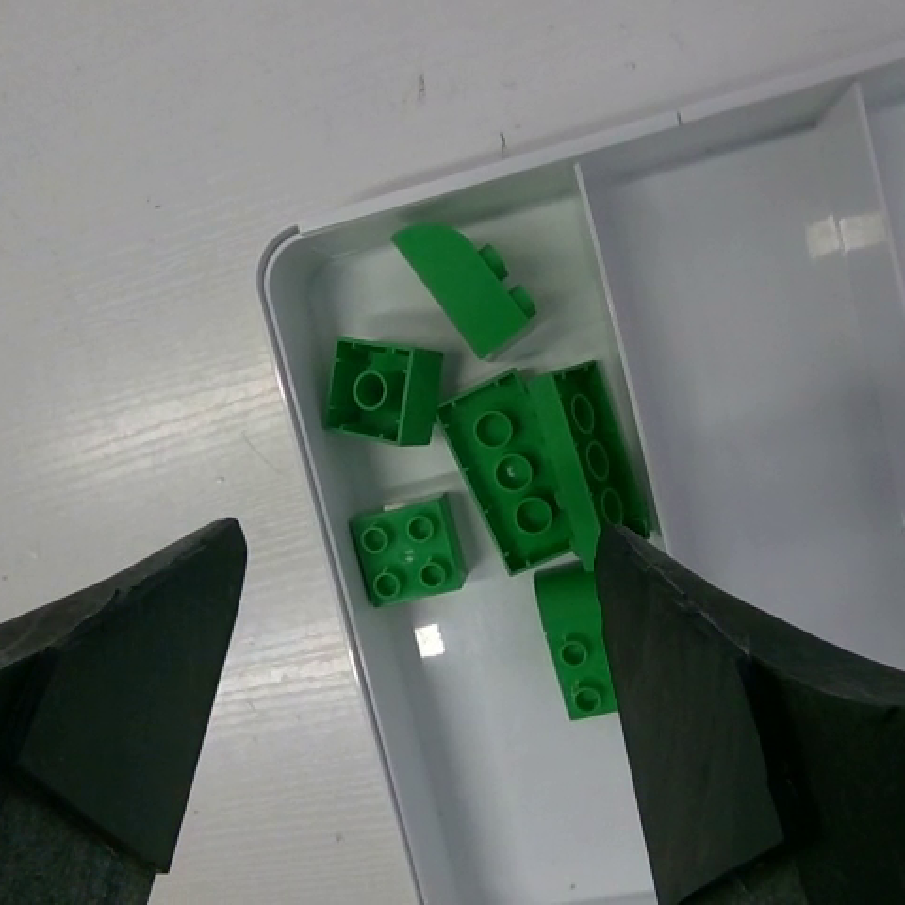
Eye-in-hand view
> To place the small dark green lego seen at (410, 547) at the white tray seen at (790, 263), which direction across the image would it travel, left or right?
right
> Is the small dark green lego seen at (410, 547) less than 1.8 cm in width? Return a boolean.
false
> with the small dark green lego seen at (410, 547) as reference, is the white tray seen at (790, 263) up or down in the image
up
